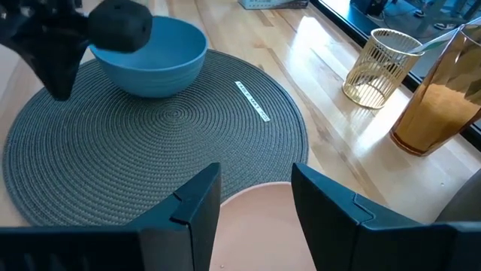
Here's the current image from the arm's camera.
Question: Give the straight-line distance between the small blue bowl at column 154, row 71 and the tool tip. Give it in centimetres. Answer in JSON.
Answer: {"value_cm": 23.0}

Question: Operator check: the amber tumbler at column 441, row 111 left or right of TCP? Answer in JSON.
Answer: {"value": "right"}

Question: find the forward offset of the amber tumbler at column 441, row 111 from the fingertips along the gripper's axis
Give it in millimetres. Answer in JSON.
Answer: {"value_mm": 190}

